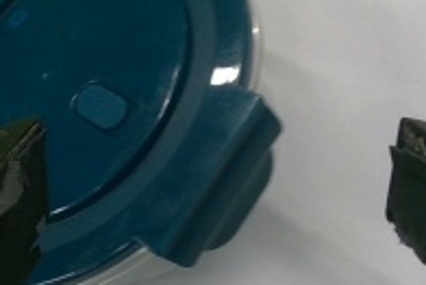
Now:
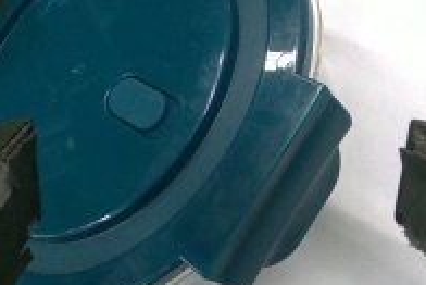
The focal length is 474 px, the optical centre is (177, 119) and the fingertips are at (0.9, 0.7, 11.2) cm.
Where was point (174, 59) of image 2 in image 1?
[136, 69]
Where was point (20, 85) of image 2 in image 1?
out of view
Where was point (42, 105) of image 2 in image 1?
[13, 106]
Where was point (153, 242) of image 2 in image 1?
[111, 225]
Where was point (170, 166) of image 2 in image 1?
[128, 161]
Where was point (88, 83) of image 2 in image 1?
[56, 88]
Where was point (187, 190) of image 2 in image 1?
[142, 182]
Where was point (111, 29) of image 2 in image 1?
[80, 40]
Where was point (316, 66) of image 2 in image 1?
[255, 79]
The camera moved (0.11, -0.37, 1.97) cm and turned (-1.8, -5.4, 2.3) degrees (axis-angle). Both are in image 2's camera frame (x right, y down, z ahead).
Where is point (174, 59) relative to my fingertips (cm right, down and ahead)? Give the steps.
Same point in image 1: (136, 69)
Lens distortion: small
Corrected for the turn = (136, 69) rotated by (1.8, 5.4, -2.3) degrees = (178, 55)
Shift in x = 178 − 174 = 4 px, too small to triangulate
Depth ≈ 13.2 cm
Right of the camera = (x − centre x) × depth ÷ focal length = (174 − 177) × 13.2 ÷ 474 = -0.1 cm
Down from the camera = (y − centre y) × depth ÷ focal length = (59 − 119) × 13.2 ÷ 474 = -1.7 cm
From the fingertips = (right, down, depth) − fingertips = (-0.1, -1.7, 13.2) − (0.9, 0.7, 11.2) = (-1.0, -2.4, 2.0) cm
Between the fingers? no
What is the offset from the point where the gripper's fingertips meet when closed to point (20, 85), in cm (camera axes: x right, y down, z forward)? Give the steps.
Same point in image 1: out of view, so can't triangulate
Depth ≈ 17.0 cm
Right of the camera = (x − centre x) × depth ÷ focal length = (20 − 177) × 17.0 ÷ 474 = -5.6 cm
Down from the camera = (y − centre y) × depth ÷ focal length = (85 − 119) × 17.0 ÷ 474 = -1.2 cm
From the fingertips = (right, down, depth) − fingertips = (-5.6, -1.2, 17.0) − (0.9, 0.7, 11.2) = (-6.5, -1.9, 5.8) cm
Between the fingers? no
